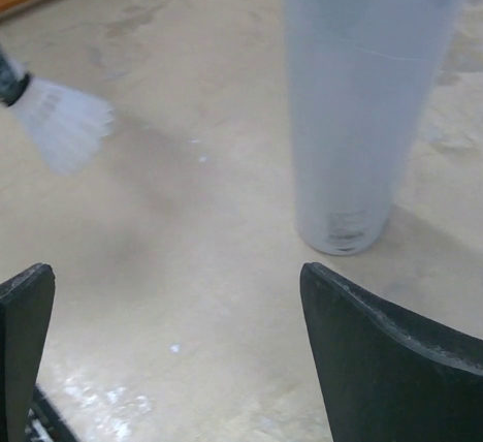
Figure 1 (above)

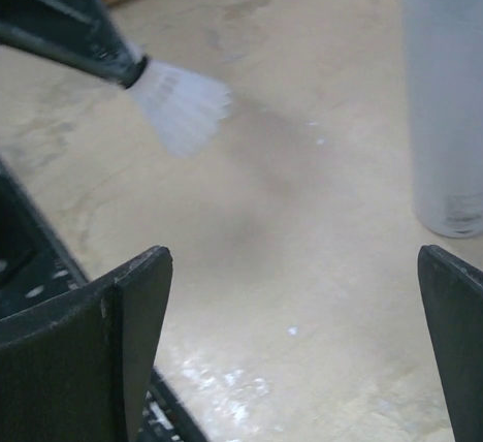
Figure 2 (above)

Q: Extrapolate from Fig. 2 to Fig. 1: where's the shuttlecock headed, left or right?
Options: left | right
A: left
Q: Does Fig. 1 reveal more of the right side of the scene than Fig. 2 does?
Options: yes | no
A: yes
